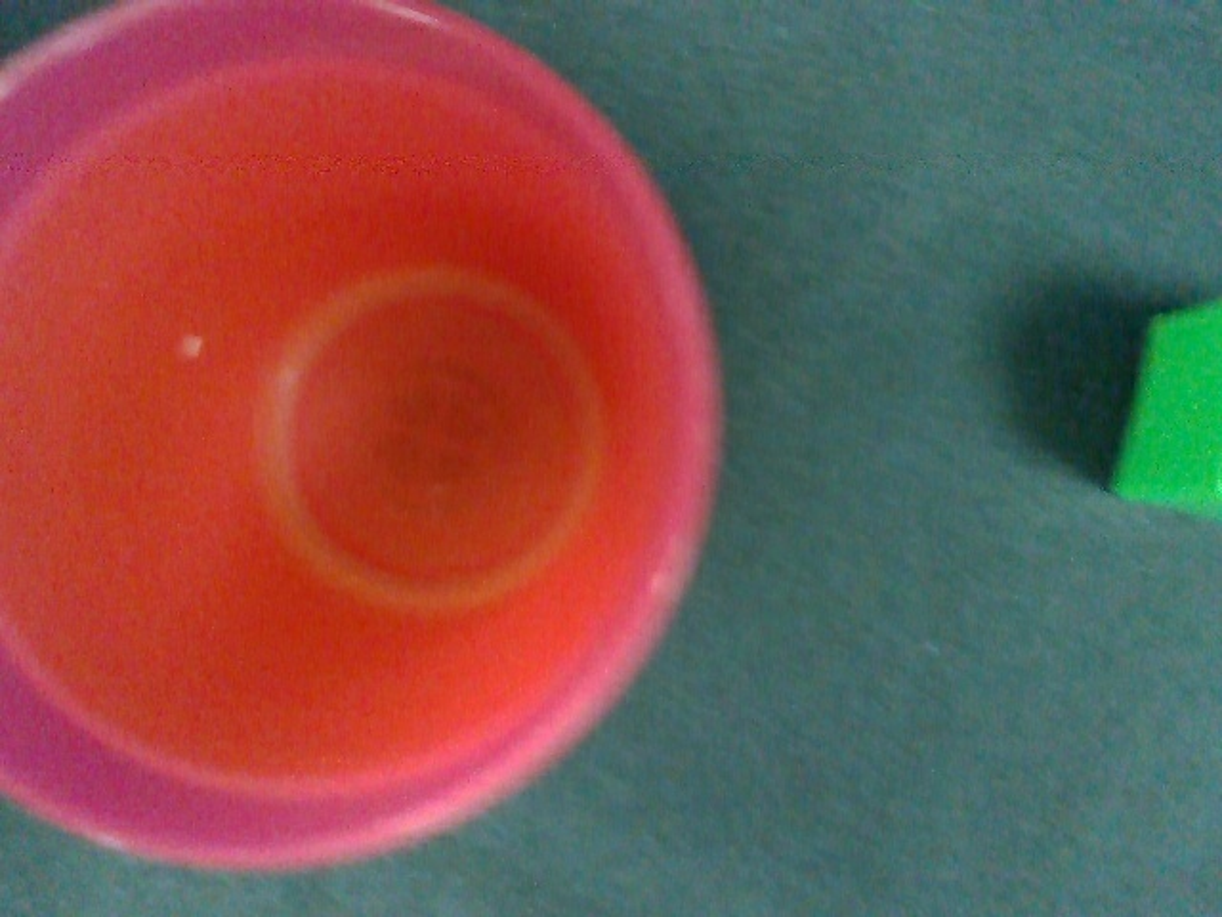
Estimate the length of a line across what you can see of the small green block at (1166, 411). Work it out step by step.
Real span: about 3.2 cm
Endpoints: (1166, 316), (1166, 505)
Apparent span = 505 - 316 = 189 px
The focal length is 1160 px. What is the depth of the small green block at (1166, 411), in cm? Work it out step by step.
Distance = focal length * real span / apparent span = 1160 * 3.2 / 189 = 19.6 cm
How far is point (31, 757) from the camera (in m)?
0.104
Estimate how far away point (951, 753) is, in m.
0.198
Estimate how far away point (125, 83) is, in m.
0.107
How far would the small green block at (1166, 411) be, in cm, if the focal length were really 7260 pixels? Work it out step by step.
Distance = focal length * real span / apparent span = 7260 * 3.2 / 189 = 122.9 cm
